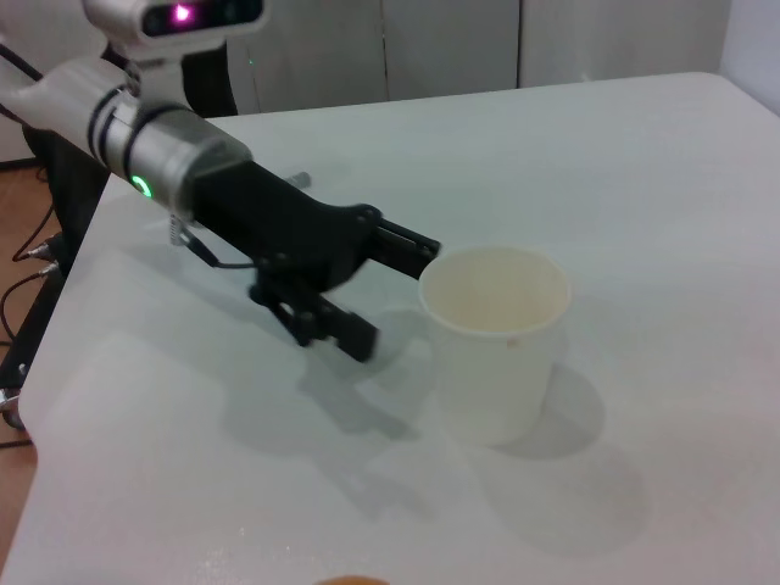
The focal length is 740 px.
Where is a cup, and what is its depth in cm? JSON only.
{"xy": [496, 343], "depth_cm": 32.7}
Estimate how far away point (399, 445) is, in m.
0.396
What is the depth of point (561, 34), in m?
1.374
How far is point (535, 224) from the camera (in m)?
0.571
